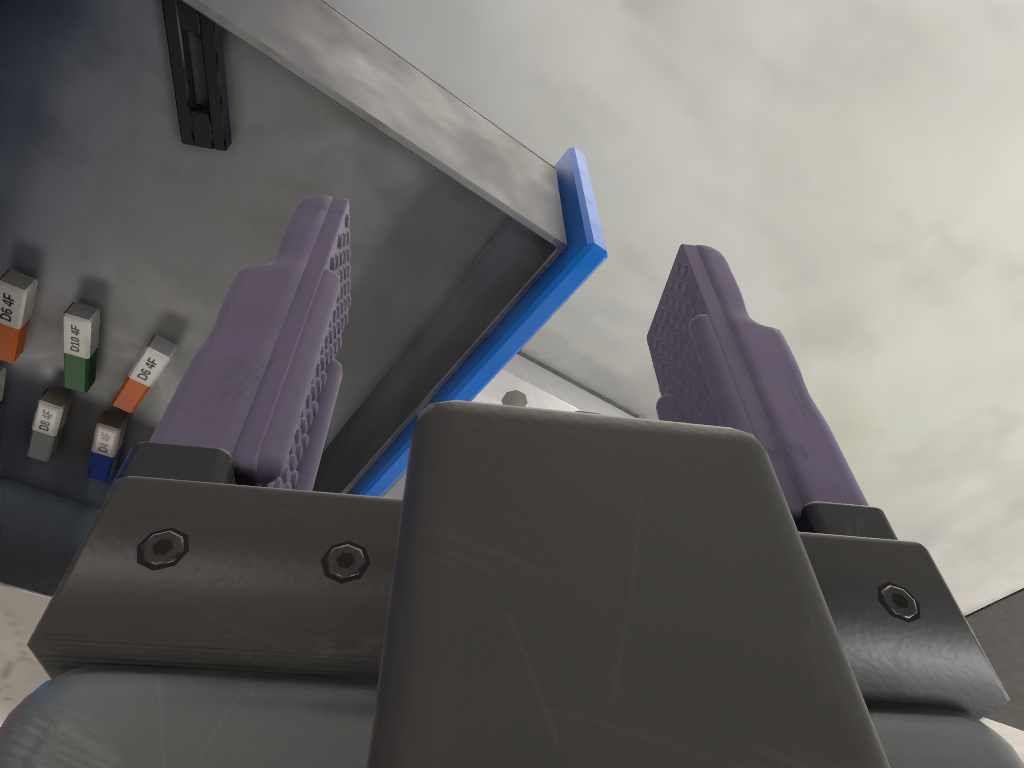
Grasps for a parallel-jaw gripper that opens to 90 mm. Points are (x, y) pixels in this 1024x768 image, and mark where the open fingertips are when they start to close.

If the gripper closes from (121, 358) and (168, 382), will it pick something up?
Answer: Yes

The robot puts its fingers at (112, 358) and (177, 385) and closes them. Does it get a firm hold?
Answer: Yes

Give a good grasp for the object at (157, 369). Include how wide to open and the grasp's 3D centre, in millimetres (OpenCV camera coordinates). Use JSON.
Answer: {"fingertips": [[121, 358], [168, 381]], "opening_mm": 43, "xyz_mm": [-335, -12, 610]}

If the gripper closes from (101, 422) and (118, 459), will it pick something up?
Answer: No

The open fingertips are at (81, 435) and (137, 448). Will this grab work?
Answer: Yes

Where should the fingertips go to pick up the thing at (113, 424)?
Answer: [[86, 436], [133, 449]]

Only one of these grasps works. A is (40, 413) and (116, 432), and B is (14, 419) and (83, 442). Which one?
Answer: B

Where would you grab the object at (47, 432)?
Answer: [[27, 413], [76, 429]]

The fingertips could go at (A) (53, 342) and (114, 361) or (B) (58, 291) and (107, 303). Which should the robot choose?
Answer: A

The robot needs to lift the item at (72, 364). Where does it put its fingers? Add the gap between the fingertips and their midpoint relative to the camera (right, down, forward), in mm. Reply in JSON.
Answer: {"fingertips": [[56, 337], [111, 353]], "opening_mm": 44, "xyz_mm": [-378, -34, 589]}

